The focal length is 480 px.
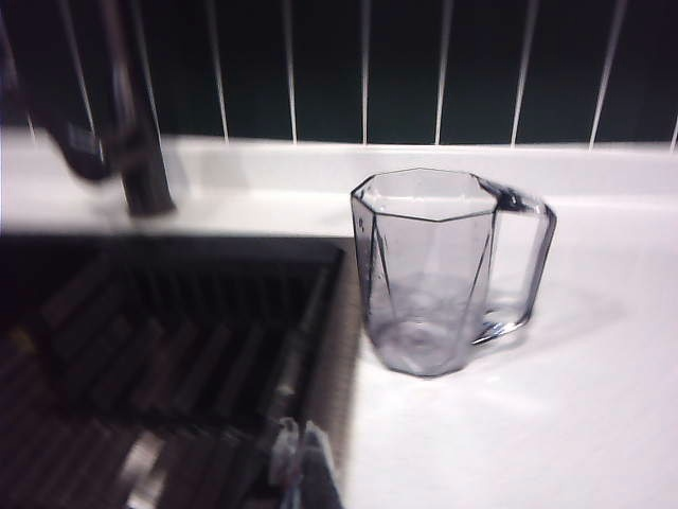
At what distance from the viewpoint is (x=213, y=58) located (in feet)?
1.645

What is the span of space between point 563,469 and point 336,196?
0.370m

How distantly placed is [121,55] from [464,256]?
1.209ft

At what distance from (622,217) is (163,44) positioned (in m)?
0.494

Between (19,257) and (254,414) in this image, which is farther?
(19,257)

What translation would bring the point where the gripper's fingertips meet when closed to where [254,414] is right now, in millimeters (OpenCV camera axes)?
(-55, 77, 247)

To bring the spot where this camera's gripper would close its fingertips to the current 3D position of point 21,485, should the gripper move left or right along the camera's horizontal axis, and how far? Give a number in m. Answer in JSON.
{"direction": "left", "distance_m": 0.186}

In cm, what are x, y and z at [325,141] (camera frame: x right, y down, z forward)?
(-2.1, -12.2, 52.7)

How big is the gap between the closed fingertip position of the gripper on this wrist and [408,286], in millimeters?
158

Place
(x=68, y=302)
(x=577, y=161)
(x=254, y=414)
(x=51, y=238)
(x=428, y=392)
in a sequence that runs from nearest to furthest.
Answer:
(x=428, y=392)
(x=254, y=414)
(x=68, y=302)
(x=51, y=238)
(x=577, y=161)

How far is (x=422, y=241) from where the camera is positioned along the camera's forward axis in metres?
0.229

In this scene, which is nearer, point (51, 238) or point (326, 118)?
point (51, 238)

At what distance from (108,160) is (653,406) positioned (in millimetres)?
426

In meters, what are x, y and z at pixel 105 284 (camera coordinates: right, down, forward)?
(-0.204, 0.027, 0.413)

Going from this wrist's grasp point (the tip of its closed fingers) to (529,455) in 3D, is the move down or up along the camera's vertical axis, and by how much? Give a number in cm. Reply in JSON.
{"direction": "down", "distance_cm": 5.8}

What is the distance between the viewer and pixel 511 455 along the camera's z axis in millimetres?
227

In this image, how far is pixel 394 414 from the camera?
0.254 meters

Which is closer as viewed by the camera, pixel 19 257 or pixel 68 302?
pixel 68 302

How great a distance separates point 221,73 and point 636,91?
413 millimetres

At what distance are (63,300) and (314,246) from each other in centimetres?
19.8

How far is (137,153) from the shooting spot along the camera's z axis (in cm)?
44.9

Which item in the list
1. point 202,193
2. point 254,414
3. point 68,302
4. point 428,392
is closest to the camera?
point 428,392

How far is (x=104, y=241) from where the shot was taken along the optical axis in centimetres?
44.0

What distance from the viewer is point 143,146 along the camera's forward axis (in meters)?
0.457

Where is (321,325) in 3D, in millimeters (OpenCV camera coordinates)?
(-16, 48, 322)

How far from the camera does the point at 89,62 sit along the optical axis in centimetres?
51.9

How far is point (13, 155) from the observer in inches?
22.32
